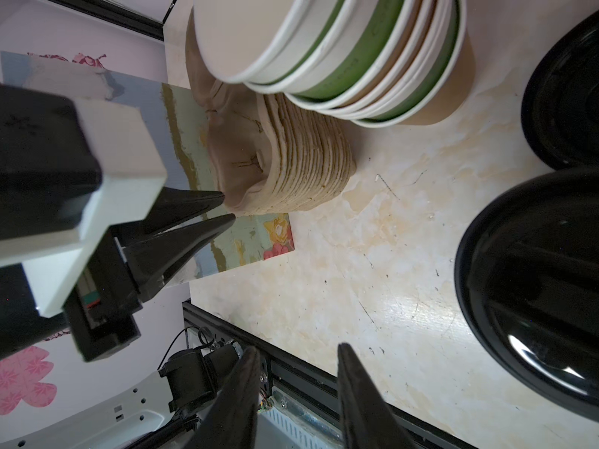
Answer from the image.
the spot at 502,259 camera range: 100 mm
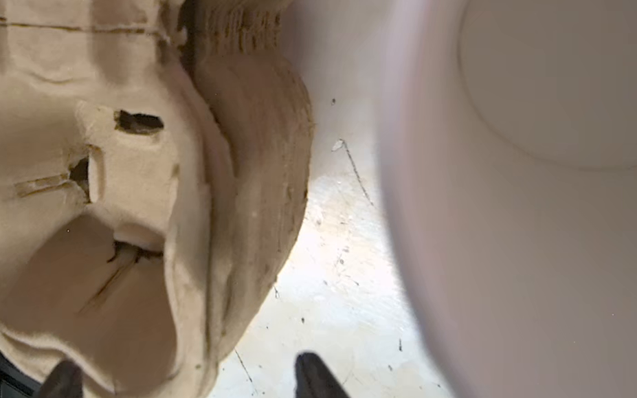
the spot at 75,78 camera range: 112 mm
